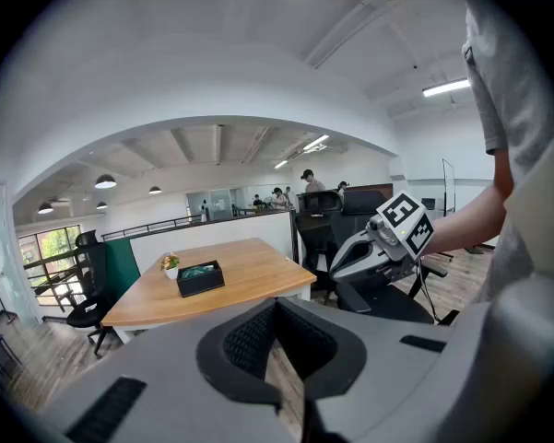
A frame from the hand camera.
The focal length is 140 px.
Q1. What's the distance from my viewpoint to point (196,183)? Tell me briefly.
A1. 5.88 metres or so.

Q2. What is the depth value of the tissue box near (199,277)? Tell me briefly.
A2. The depth is 0.54 metres.

Q3. Quick one: how much further out is point (254,170) than point (374,280)? Tell me briefly.
A3. The gap is 5.87 metres.

Q4. Depth reading at point (156,173)? Tell me briefly.
A4. 5.06 metres from the camera.

Q5. What depth would a depth sensor at the camera report for point (366,165)? Tell me briefly.
A5. Around 3.93 metres.

Q6. Distance from camera: which is greater, point (337,119) or point (218,114)? Tell me briefly.
A6. The farther one is point (337,119).

Q7. how far is it point (374,280) to the tissue box near (199,277)
Tell me briefly.
A7. approx 1.14 metres

